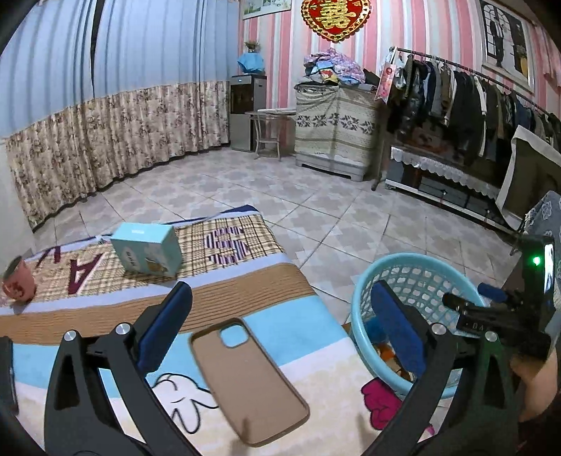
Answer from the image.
### Does the camera see the spot at pixel (336, 159) at a greater distance than the spot at pixel (236, 101)? (yes/no)
No

### Does the camera see the spot at pixel (446, 222) at a greater distance than the spot at pixel (293, 82)? (yes/no)
No

### Does the camera see the spot at pixel (175, 124) at a greater distance than the spot at pixel (267, 354)? (yes/no)
Yes

### In the actual world, the spot at pixel (175, 124) is how far from the spot at pixel (293, 82) in feet? Roughly is fine.
My estimate is 5 feet.

### 2 feet: is the spot at pixel (113, 299) farther than that from the camera? (yes/no)
No

